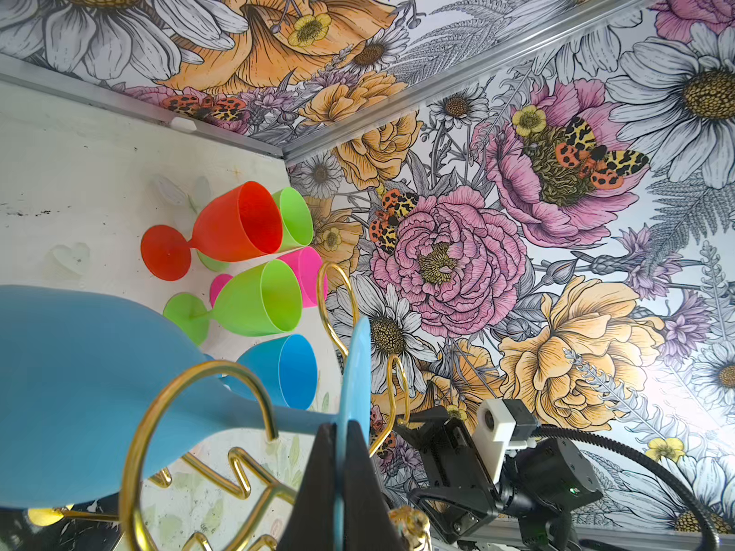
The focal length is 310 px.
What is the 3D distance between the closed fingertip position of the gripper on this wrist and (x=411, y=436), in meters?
0.36

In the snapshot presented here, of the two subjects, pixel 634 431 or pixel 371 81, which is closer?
pixel 371 81

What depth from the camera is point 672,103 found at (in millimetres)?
617

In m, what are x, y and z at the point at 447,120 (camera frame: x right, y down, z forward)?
(0.180, -0.334, 0.724)

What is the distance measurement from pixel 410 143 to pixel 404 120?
2.06 inches

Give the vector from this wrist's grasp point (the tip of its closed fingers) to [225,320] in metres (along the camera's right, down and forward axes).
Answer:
(-0.163, 0.002, 0.266)

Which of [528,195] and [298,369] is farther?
[528,195]

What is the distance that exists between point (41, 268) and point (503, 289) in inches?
31.31

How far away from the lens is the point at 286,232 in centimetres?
40.3

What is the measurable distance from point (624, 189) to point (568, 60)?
265 mm

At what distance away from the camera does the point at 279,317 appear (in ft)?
1.25

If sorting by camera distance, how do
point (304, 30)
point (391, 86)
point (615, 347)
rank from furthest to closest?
point (615, 347) → point (391, 86) → point (304, 30)

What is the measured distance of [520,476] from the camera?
0.40 meters

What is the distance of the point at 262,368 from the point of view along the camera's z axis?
34.3 cm

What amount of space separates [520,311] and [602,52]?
19.92 inches

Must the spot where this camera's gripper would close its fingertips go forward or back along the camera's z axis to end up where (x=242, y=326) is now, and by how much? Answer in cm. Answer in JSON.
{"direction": "forward", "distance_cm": 25.9}

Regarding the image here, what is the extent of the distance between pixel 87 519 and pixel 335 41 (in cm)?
60.9

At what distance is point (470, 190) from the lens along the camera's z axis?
73.7cm

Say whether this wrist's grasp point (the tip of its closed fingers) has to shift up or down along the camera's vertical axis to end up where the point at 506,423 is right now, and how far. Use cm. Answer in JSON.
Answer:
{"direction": "down", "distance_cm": 9.3}

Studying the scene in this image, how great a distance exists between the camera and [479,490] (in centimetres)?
34.5

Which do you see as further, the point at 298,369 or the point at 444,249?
the point at 444,249

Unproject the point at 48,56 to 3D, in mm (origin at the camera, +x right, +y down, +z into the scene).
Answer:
(-359, -231, 309)

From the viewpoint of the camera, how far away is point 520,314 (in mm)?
757

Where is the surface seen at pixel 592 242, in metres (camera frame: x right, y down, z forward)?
(0.465, -0.066, 0.692)

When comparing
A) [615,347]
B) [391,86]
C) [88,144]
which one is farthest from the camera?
[615,347]

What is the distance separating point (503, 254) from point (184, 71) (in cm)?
69.4

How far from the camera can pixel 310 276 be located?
18.73 inches
